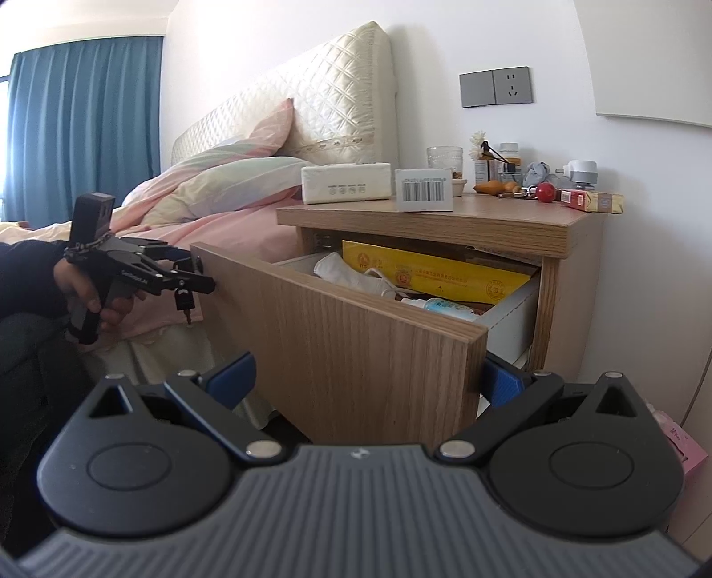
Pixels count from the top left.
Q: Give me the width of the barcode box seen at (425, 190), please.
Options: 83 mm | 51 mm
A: 51 mm
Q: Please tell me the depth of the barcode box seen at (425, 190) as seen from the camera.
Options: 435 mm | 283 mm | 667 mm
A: 283 mm
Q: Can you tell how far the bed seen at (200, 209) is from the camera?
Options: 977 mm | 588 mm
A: 588 mm
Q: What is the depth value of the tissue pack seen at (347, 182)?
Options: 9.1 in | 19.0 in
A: 19.0 in
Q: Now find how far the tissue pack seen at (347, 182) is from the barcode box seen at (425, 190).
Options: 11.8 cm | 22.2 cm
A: 22.2 cm
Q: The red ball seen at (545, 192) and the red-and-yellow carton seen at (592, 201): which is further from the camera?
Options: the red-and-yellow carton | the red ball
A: the red ball
